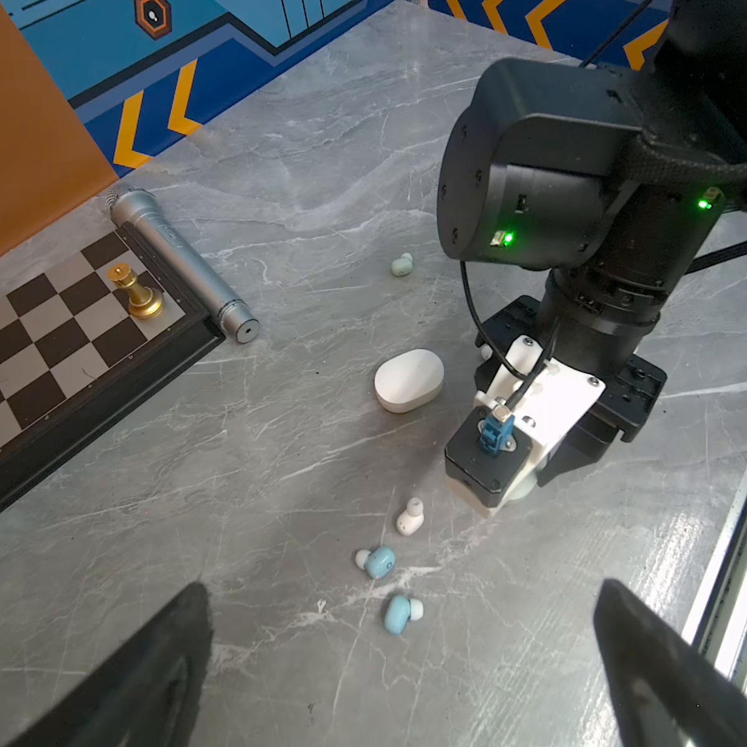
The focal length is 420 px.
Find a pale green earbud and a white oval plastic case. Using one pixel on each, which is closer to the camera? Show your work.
Pale green earbud: pixel (401, 266), depth ≈ 41.7 cm
White oval plastic case: pixel (407, 390), depth ≈ 33.7 cm
Compare the depths: 33.7 < 41.7
Closer: white oval plastic case
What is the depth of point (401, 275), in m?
0.42
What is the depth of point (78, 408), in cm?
32.9
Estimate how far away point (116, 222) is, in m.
0.43
